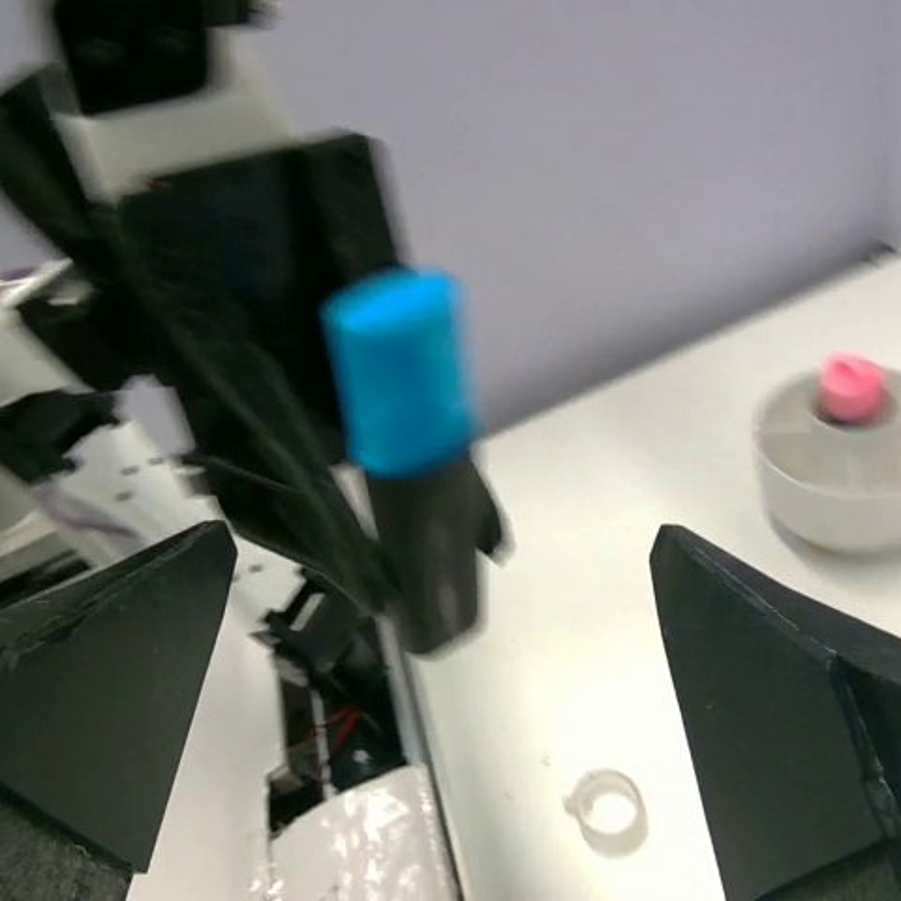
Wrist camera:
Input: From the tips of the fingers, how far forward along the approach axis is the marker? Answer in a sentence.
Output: For the fingertips to be even with the marker, the arm must advance 1.2 cm.
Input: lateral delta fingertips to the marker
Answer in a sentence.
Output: For the fingers to line up with the marker, the hand should shift 0.5 cm to the left.
